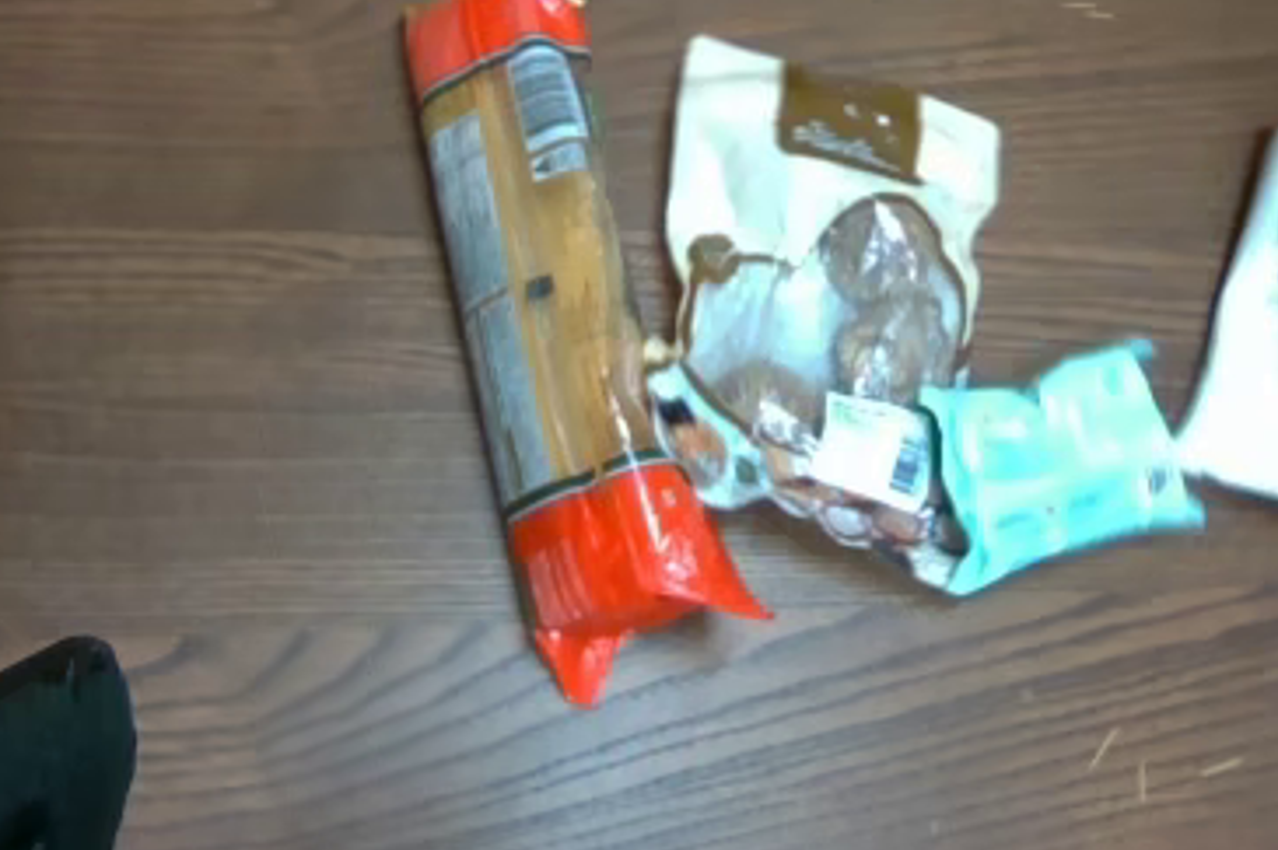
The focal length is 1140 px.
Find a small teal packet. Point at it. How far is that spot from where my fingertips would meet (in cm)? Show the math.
Where the fingertips would meet: pixel (697, 702), depth: about 9.5 cm
Small teal packet: pixel (1059, 456), depth: about 46.0 cm
Forward = object depth - fingertip depth = 46.0 - 9.5 = 36.5 cm
Right of the fingertips: about 14.3 cm
Down from the fingertips: about 2.9 cm
Total distance = sqrt(forward^2 + right^2 + down^2) = sqrt(36.5^2 + 14.3^2 + 2.9^2) = 39.3 cm
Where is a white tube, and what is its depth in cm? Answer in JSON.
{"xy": [1276, 418], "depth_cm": 48.7}
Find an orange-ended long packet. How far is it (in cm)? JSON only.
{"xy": [614, 536], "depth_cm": 38.9}
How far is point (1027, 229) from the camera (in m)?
0.536
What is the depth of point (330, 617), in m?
0.410
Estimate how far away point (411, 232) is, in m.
0.475
